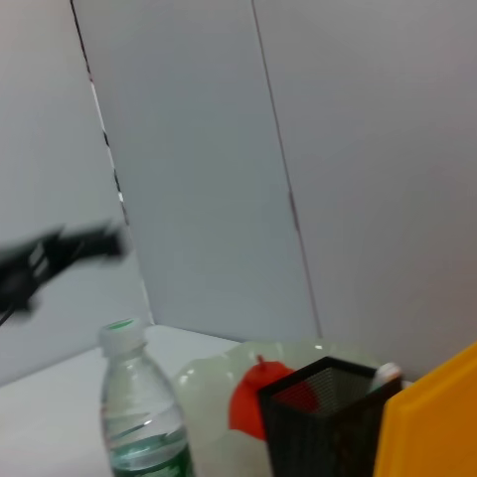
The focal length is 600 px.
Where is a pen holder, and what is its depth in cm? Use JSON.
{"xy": [327, 422], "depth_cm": 36.7}
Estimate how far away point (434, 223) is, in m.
0.555
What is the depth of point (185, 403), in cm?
61.6
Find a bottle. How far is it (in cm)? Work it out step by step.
Position in the image: (141, 416)
Opposite edges: (101, 409), (173, 395)
Size in the image = √((173 − 101)² + (409 − 395)²) = 73 px
Real size ≈ 5.1 cm
Distance = focal length × real size ÷ size in the image = 600 × 5.1 ÷ 73 = 41.9 cm
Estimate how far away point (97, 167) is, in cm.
101.3
